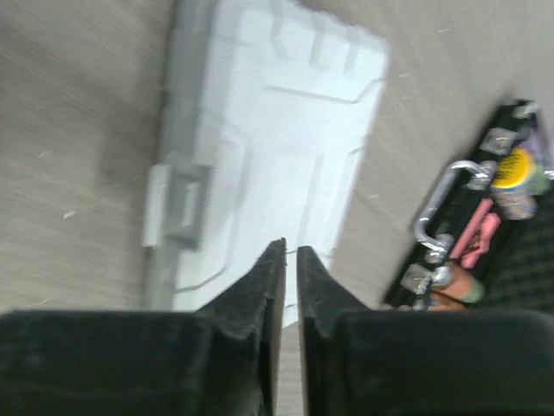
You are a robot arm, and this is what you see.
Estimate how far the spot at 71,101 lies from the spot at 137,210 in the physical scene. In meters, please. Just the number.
0.065
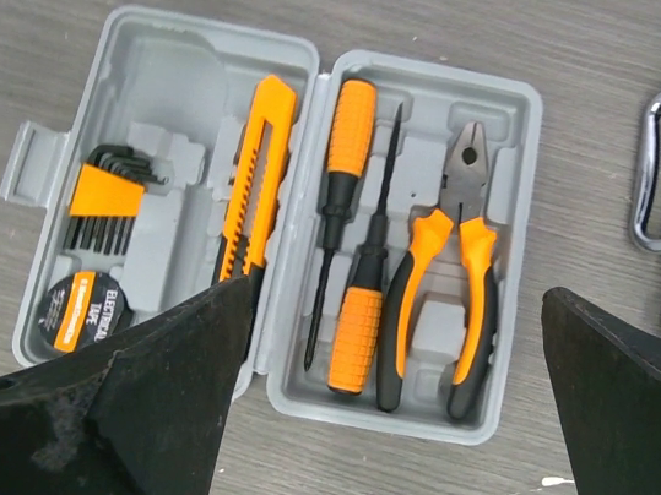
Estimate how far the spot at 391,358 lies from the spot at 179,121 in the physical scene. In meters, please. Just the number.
0.183
